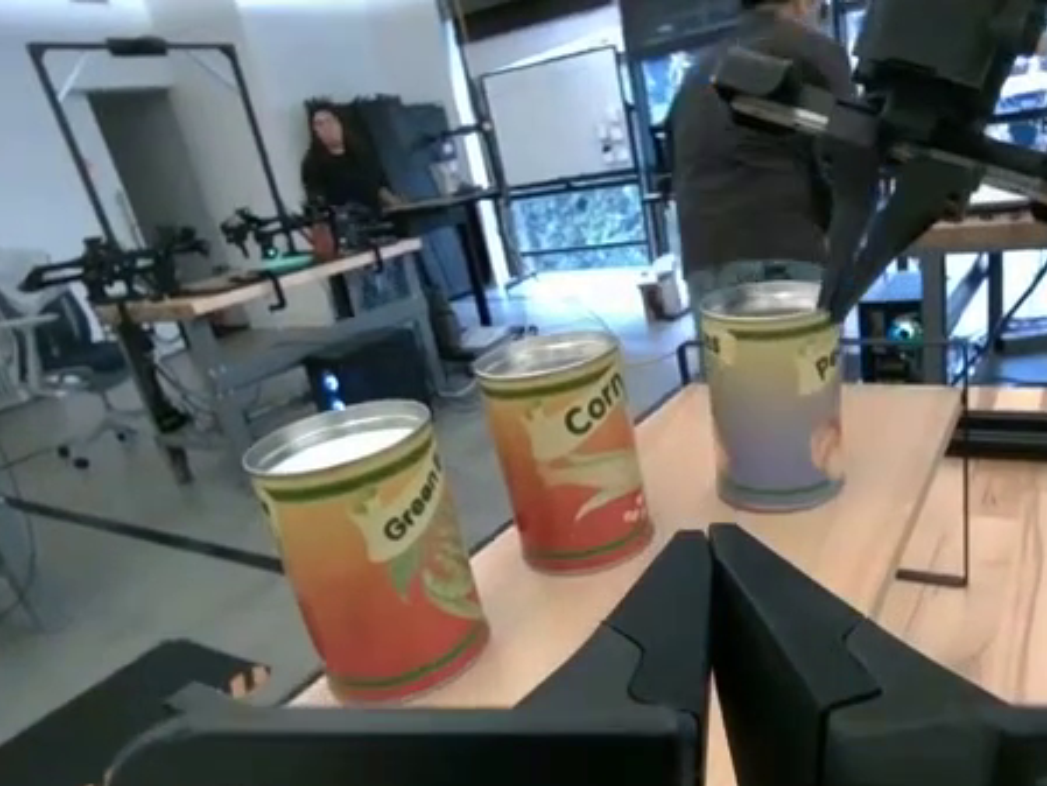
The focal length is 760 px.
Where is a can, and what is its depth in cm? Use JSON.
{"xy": [348, 469], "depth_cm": 25.3}
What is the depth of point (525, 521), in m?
0.359
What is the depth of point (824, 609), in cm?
7.8
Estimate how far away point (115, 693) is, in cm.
202.6
